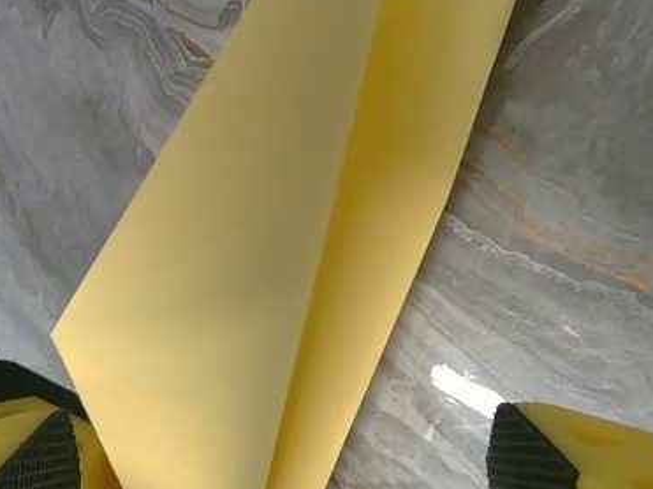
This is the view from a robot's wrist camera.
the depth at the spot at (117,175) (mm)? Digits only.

218

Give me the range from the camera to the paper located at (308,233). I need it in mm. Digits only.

118

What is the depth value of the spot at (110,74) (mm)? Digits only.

215

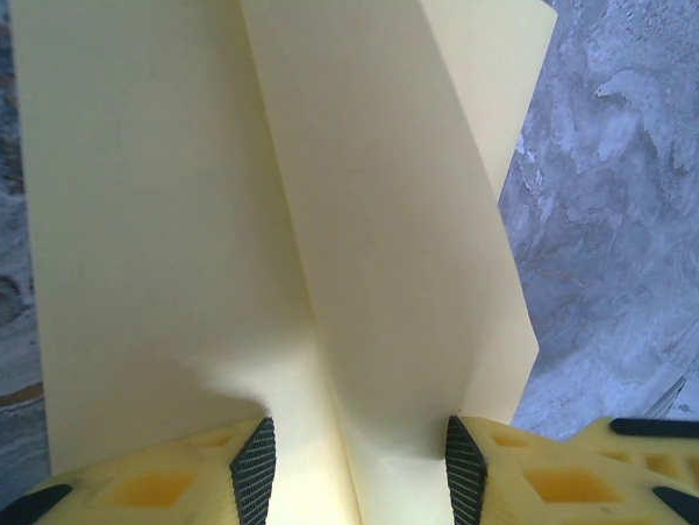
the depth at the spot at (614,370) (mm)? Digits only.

283

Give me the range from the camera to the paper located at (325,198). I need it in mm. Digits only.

76

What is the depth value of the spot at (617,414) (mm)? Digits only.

355

